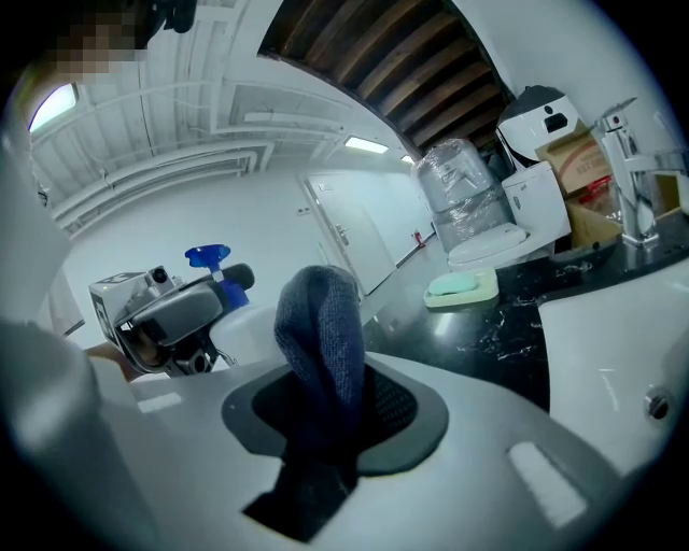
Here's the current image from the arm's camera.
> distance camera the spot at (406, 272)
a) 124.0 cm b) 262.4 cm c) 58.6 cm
b)
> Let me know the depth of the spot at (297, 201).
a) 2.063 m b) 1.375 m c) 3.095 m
a)
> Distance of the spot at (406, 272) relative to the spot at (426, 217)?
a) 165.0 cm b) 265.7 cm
b)
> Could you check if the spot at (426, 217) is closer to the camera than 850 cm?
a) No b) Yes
b)
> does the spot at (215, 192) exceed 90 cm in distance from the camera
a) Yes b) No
a)
